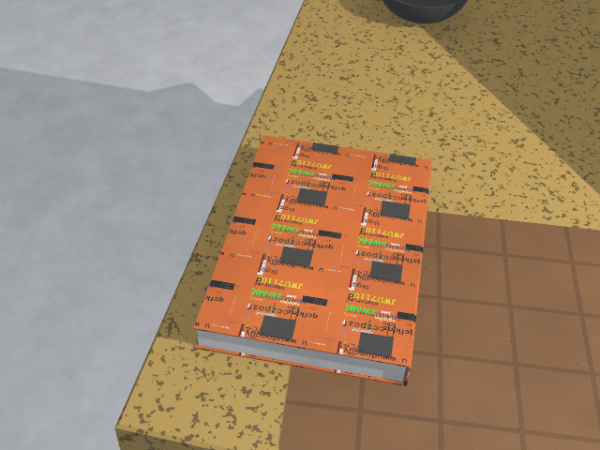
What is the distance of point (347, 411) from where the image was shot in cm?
43.4

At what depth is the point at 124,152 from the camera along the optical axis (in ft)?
5.230

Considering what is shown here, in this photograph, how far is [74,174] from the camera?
1.539 metres

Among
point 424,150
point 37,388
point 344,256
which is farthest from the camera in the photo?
point 37,388

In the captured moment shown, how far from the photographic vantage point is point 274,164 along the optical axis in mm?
553

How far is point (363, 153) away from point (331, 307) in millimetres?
150

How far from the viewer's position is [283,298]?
46.5 cm

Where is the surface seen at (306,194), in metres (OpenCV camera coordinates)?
(0.004, -0.021, 0.532)

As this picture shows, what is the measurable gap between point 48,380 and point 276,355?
0.851 meters

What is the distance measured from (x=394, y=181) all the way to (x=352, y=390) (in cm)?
16.7

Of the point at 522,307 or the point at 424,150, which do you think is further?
the point at 424,150

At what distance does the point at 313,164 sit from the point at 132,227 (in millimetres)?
944

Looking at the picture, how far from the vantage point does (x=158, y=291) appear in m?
1.332

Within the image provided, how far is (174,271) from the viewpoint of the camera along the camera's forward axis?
4.481ft

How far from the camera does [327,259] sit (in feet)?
1.604

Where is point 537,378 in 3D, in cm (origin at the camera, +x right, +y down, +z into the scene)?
(14.1, 9.1, 45.4)

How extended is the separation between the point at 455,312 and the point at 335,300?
81 millimetres

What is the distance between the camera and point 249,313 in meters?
0.455

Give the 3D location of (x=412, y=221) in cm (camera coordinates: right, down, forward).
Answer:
(7.6, -0.2, 51.6)

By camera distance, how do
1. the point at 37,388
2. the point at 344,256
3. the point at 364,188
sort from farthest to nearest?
the point at 37,388 > the point at 364,188 > the point at 344,256

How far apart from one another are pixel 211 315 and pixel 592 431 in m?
0.227

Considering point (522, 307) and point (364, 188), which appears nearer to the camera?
point (522, 307)
